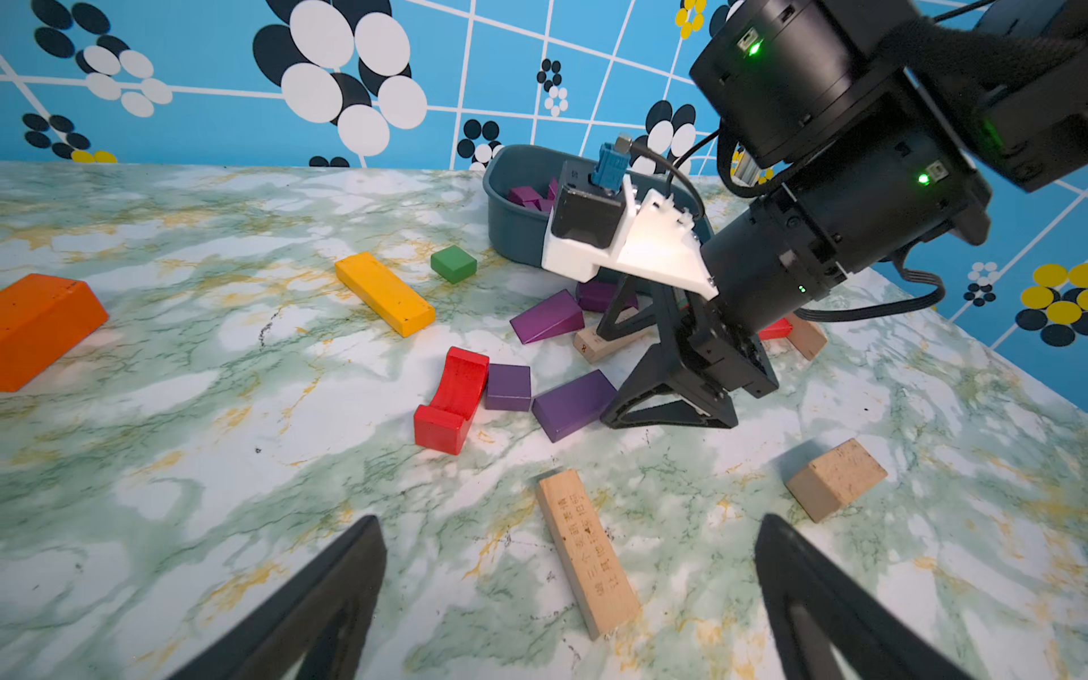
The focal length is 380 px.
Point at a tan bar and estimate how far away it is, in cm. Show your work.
Location: (586, 552)
Edges: (561, 560), (609, 540)
Size in the image = √((609 − 561)² + (560 − 540)²) = 52 px
Physical size ≈ 2.8 cm
Depth = focal length × physical size ÷ size in the image = 380 × 2.8 ÷ 52 = 20.5 cm
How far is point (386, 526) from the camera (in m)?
0.204
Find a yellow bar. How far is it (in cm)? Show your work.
Location: (385, 292)
Edges: (371, 308), (397, 277)
Size in the image = √((397 − 371)² + (308 − 277)²) = 40 px
Physical size ≈ 3.2 cm
Depth = focal length × physical size ÷ size in the image = 380 × 3.2 ÷ 40 = 30.4 cm
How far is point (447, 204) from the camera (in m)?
0.454
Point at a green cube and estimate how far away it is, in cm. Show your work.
Location: (452, 263)
Edges: (436, 251), (470, 275)
Size in the image = √((470 − 436)² + (275 − 251)²) = 42 px
Physical size ≈ 3.9 cm
Depth = focal length × physical size ÷ size in the image = 380 × 3.9 ÷ 42 = 35.3 cm
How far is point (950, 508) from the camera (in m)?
0.299
